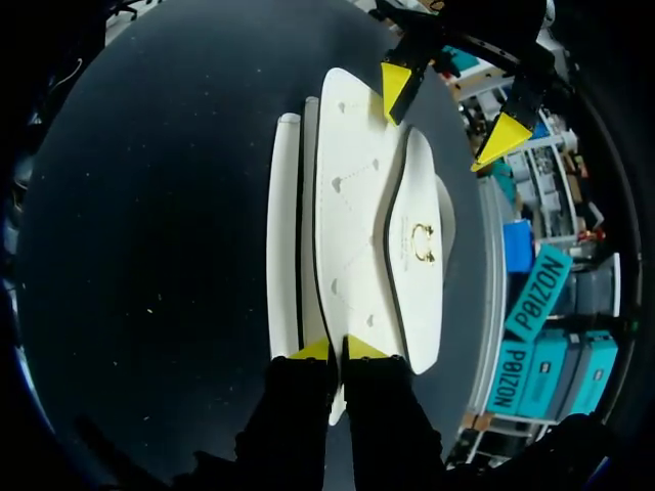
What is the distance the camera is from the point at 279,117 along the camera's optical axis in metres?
0.137

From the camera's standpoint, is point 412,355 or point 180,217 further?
point 412,355

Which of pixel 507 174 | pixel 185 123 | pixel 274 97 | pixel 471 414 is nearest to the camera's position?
pixel 185 123

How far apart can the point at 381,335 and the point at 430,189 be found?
0.121 meters

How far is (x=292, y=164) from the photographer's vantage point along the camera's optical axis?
142 millimetres

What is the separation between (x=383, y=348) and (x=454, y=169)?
355 millimetres

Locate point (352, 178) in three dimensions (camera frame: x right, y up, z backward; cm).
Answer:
(0.7, 3.9, -10.8)

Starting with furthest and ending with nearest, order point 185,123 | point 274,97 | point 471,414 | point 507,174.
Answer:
point 507,174 > point 471,414 > point 274,97 > point 185,123

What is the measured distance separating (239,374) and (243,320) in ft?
0.118

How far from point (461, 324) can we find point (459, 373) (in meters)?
0.105

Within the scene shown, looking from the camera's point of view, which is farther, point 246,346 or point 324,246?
point 246,346

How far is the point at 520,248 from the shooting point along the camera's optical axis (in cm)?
58.8

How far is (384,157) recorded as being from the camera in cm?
12.9

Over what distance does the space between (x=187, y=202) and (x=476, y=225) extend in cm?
46.6

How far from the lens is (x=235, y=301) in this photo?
4.49 inches

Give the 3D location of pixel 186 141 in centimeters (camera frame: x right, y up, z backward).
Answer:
(-9.5, 7.0, -9.6)

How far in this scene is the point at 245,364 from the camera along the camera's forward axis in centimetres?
11.2

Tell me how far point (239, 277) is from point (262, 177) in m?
0.065

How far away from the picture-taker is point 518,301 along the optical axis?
580 mm

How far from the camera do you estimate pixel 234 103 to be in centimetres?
11.4

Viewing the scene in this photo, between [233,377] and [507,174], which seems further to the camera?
[507,174]

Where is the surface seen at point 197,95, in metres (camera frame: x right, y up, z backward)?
(-0.100, 0.111, -0.096)

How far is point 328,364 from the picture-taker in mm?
75
